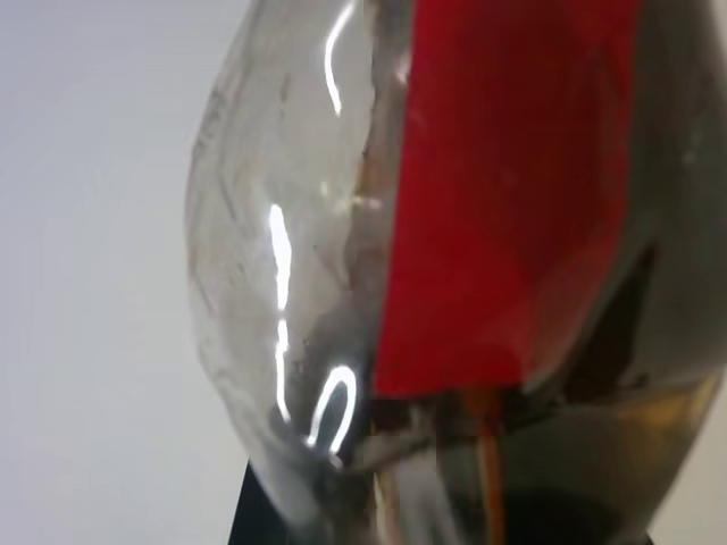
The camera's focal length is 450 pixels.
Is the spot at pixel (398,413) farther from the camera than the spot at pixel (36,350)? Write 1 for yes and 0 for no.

0

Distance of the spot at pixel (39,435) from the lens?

36.1 cm.

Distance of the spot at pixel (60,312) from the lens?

36.9 cm.

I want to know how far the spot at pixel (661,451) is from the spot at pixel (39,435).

42.8 cm.

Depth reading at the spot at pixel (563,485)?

7.4 cm.

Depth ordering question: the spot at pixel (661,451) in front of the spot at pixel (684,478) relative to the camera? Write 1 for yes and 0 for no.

1

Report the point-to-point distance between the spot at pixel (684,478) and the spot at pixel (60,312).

46.3 cm.

